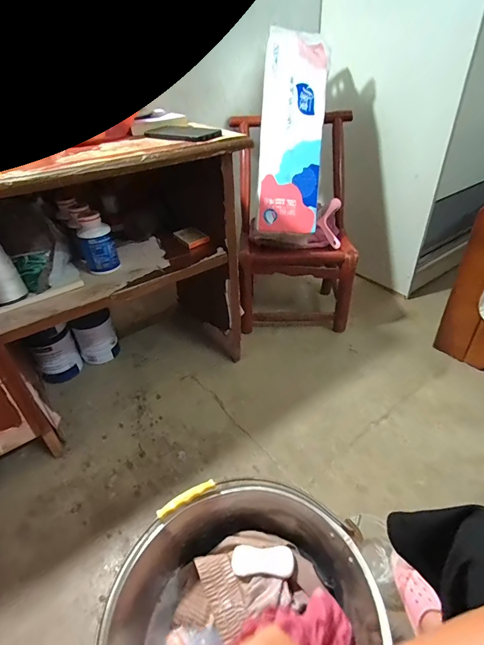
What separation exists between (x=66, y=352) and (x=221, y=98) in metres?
0.951

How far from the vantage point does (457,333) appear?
3.471ft

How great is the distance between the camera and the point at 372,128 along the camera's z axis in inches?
44.82

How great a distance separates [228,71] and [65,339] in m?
0.971

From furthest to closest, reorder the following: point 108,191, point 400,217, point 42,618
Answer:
point 400,217
point 108,191
point 42,618

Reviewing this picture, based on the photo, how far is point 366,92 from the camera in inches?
43.49

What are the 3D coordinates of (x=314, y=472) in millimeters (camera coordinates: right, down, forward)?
(175, 361, 831)

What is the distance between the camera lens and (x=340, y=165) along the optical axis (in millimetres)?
1135

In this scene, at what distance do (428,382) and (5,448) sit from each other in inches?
43.83

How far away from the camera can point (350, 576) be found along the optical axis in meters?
0.498

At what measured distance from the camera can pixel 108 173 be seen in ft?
1.992

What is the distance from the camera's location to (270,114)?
1.002 m

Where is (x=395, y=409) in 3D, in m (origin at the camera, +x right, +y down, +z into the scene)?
(0.431, 0.246, 0.977)

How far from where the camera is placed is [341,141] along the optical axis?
110.4 centimetres

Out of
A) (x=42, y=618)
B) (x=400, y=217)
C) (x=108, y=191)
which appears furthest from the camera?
(x=400, y=217)

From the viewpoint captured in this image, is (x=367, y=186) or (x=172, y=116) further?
(x=367, y=186)

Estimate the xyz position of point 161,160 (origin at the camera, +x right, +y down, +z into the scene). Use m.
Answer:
(-0.152, -0.303, 0.649)

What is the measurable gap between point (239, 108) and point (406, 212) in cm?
66.2

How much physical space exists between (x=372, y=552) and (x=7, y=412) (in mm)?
809

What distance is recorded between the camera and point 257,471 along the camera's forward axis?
0.848m

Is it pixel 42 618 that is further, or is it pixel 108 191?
pixel 108 191

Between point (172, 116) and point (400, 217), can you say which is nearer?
point (172, 116)

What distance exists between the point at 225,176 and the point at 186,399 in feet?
2.047
